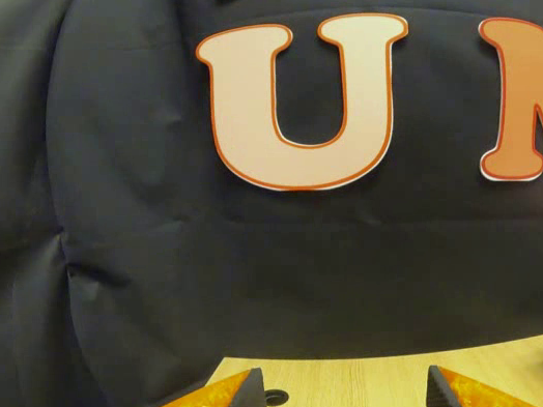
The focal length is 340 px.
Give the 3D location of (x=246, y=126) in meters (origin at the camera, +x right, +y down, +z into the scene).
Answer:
(-0.042, -0.130, 0.485)

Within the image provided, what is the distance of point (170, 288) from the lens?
547 mm

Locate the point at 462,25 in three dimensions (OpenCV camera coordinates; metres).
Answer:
(0.267, -0.325, 0.379)

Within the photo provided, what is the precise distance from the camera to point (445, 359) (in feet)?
1.643

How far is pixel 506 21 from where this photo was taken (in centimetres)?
35.4

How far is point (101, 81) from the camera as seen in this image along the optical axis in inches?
18.24

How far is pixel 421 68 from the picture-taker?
41.3 cm

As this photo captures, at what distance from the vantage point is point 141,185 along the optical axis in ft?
1.688

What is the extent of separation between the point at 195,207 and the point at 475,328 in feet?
1.861

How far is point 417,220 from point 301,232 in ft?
0.597

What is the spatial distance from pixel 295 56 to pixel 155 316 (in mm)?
527

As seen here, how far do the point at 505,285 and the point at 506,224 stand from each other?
0.444 ft

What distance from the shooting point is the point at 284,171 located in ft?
1.604

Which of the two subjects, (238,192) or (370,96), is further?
(238,192)

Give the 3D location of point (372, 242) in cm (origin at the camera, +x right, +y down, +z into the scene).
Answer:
(15.5, 6.9, 49.2)

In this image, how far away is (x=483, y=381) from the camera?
402 mm

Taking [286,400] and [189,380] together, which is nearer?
[286,400]

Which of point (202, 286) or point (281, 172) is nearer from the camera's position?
point (281, 172)

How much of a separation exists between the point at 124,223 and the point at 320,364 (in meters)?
0.462

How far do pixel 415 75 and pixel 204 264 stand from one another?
1.584 ft

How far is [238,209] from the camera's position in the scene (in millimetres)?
526
